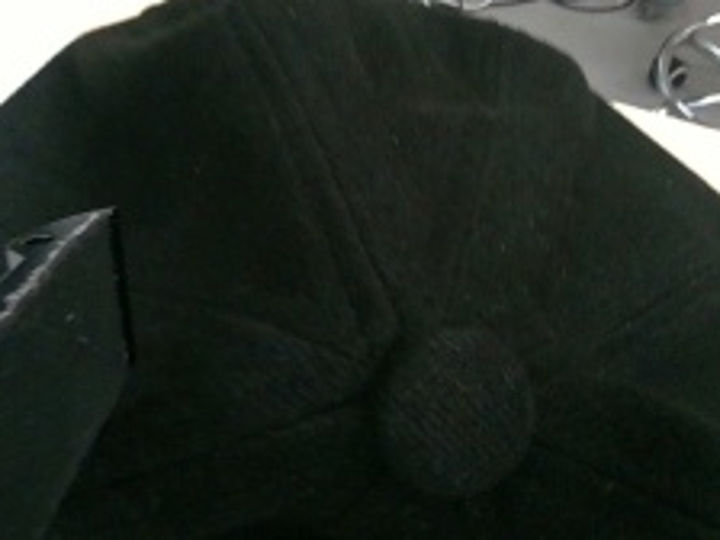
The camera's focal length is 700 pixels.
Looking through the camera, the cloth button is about 3 inches away.
